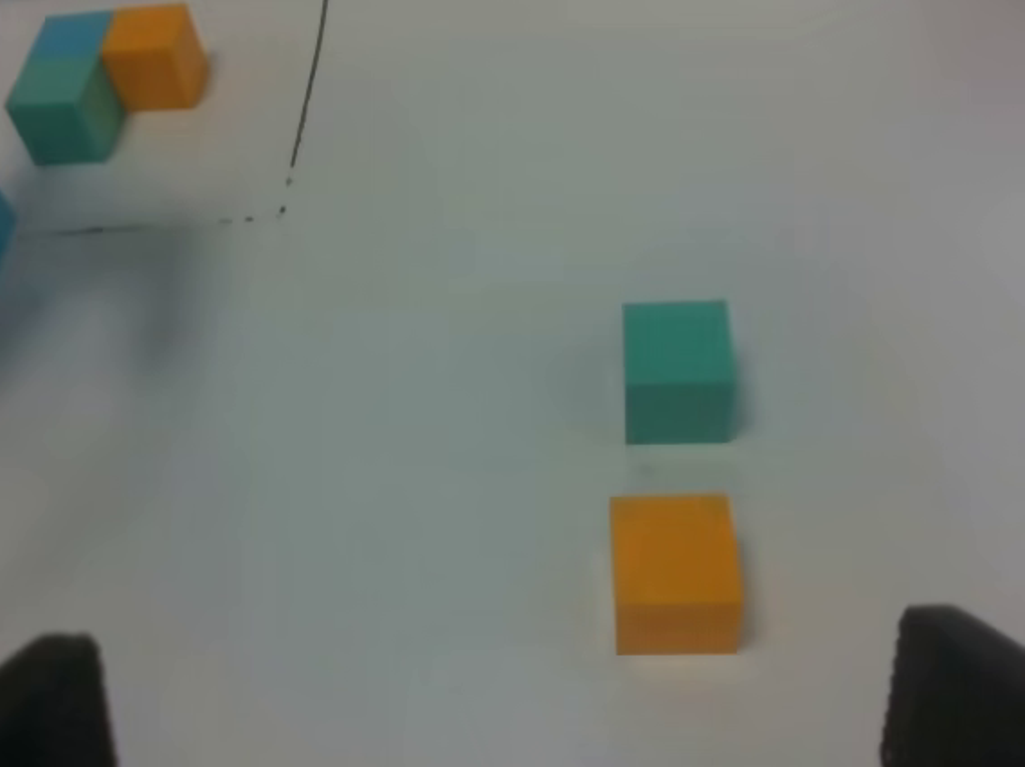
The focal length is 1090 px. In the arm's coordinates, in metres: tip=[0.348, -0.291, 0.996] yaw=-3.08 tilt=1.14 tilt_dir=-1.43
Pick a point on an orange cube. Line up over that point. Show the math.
Orange cube: pixel (676, 573)
Going straight down, the gripper lands: below the picture
Gap right in the picture ≈ 0.046 m
Gap up in the picture ≈ 0.131 m
Picture right, in the arm's axes = (cos(yaw), sin(yaw)) = (cos(-3.08), sin(-3.08)) = (-0.998, -0.062)
Picture up, in the arm's axes = (-sin(yaw), cos(yaw)) = (0.062, -0.998)
Move = gap right * picture right + gap up * picture up = 0.046 * (-0.998, -0.062) + 0.131 * (0.062, -0.998) = (-0.038, -0.134) m
New position = tip + move = (0.348, -0.291) + (-0.038, -0.134) = (0.310, -0.425) m
Distance to move = sqrt((-0.038)^2 + (-0.134)^2) = 0.139 m
Lined up already (within 0.02 m)? 0.139 >= 0.02, so no
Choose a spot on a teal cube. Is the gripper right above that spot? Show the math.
Teal cube: pixel (680, 373)
Going straight down, the gripper lands: below the picture
Gap right in the picture ≈ 0.059 m
Gap up in the picture ≈ 0.209 m
Picture right, in the arm's axes = (cos(yaw), sin(yaw)) = (cos(-3.08), sin(-3.08)) = (-0.998, -0.062)
Picture up, in the arm's axes = (-sin(yaw), cos(yaw)) = (0.062, -0.998)
Move = gap right * picture right + gap up * picture up = 0.059 * (-0.998, -0.062) + 0.209 * (0.062, -0.998) = (-0.046, -0.212) m
New position = tip + move = (0.348, -0.291) + (-0.046, -0.212) = (0.302, -0.503) m
Distance to move = sqrt((-0.046)^2 + (-0.212)^2) = 0.217 m
Lined up (within 0.02 m)? 0.217 >= 0.02, so no
